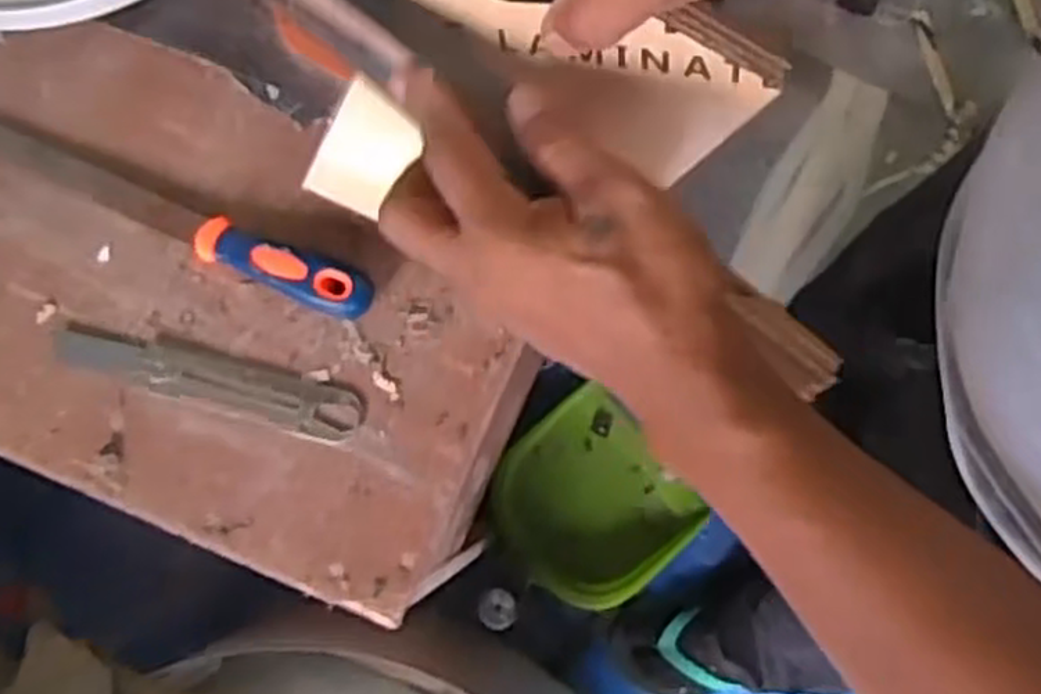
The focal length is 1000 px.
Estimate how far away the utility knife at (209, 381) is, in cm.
55.0
